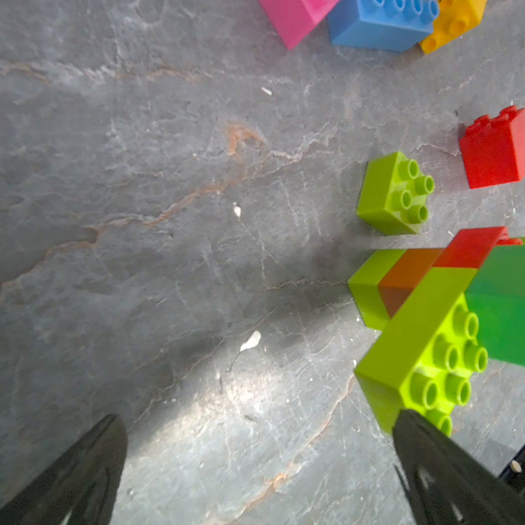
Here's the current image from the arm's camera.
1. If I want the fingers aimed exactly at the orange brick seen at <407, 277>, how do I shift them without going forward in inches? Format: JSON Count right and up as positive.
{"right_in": 2.9, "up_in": 0.7}
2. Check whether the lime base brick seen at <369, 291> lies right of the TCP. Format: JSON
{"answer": true}
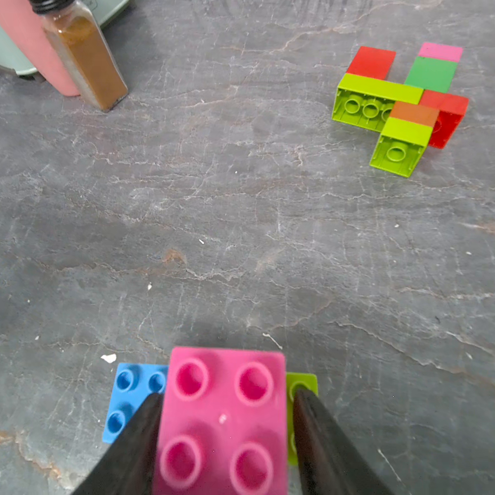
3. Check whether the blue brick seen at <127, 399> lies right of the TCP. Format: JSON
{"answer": false}
